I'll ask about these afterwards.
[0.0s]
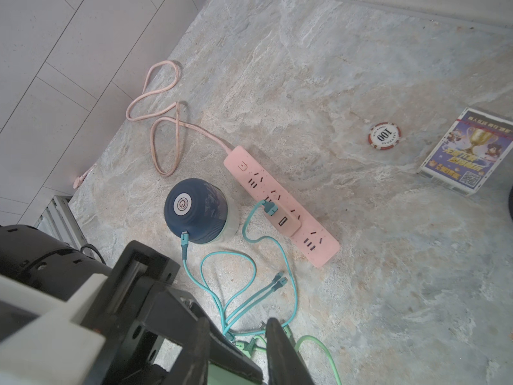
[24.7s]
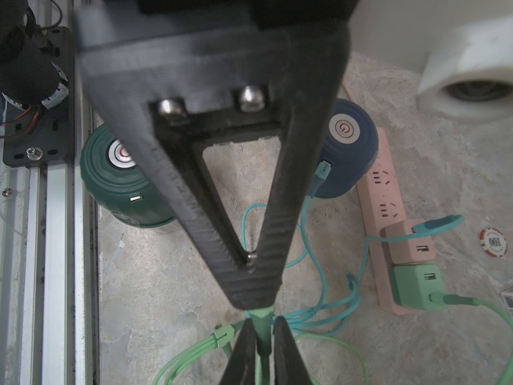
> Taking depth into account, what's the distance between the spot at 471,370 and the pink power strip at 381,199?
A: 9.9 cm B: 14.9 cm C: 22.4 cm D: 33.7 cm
C
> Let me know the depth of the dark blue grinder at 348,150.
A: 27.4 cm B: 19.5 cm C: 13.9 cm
B
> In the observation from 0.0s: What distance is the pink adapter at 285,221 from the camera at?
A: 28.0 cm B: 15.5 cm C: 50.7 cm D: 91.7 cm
A
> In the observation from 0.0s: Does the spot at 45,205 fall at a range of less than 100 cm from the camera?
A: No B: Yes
B
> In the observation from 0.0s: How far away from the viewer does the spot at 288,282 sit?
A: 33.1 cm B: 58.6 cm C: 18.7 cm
A
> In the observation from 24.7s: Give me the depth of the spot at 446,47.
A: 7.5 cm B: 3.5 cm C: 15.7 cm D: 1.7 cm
A
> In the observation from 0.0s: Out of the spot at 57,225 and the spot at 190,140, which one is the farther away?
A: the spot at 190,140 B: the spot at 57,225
B
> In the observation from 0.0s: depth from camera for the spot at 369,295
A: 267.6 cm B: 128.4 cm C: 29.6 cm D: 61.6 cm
C
